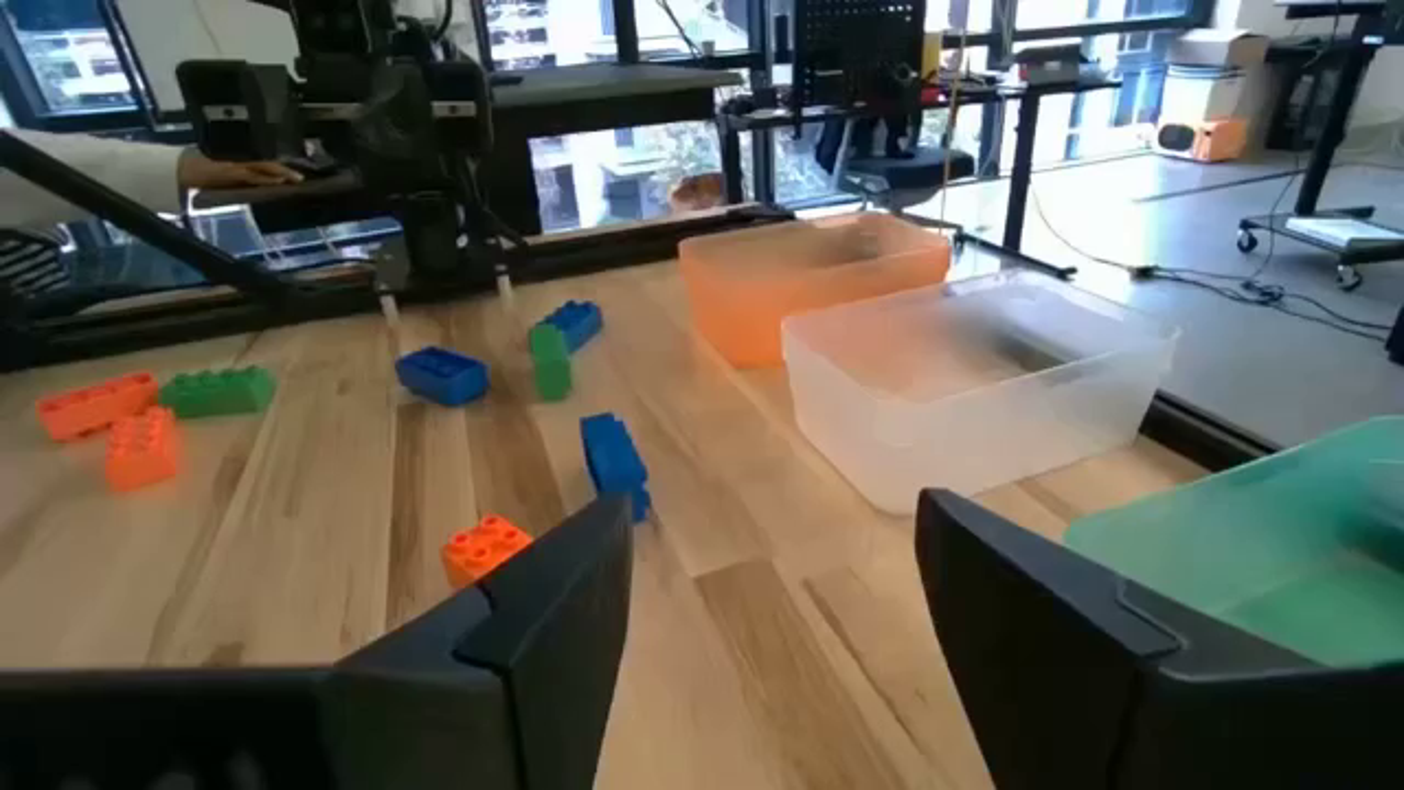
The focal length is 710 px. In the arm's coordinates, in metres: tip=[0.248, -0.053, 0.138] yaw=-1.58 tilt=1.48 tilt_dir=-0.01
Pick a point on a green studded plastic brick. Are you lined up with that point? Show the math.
Green studded plastic brick: at (549, 339)
Where the gripper would land if it went straight down: below the image
Offset right in the image ≈ -0.132 m
Offset up in the image ≈ 0.372 m
Image right, in the arm's axes = (cos(yaw), sin(yaw)) = (cos(-1.58), sin(-1.58)) = (-0.009, -1.000)
Image up, in the arm's axes = (-sin(yaw), cos(yaw)) = (1.000, -0.009)
Move = offset right × image right + offset up × image up = -0.132 × (-0.009, -1.000) + 0.372 × (1.000, -0.009) = (0.373, 0.129) m
New position = tip + move = (0.248, -0.053) + (0.373, 0.129) = (0.621, 0.076) m
Distance to move = √(0.373² + 0.129²) = 0.395 m
Lined up (within 0.02 m)? 0.395 ≥ 0.02, so no
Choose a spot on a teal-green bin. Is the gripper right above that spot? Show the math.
Teal-green bin: at (1264, 545)
Where the gripper would land if it went straight down: below the image
Offset right in the image ≈ 0.205 m
Offset up in the image ≈ 0.140 m
Image right, in the arm's axes = (cos(yaw), sin(yaw)) = (cos(-1.58), sin(-1.58)) = (-0.009, -1.000)
Image up, in the arm's axes = (-sin(yaw), cos(yaw)) = (1.000, -0.009)
Move = offset right × image right + offset up × image up = 0.205 × (-0.009, -1.000) + 0.140 × (1.000, -0.009) = (0.138, -0.206) m
New position = tip + move = (0.248, -0.053) + (0.138, -0.206) = (0.386, -0.259) m
Distance to move = √(0.138² + (-0.206)²) = 0.248 m
Lined up (within 0.02 m)? 0.248 ≥ 0.02, so no
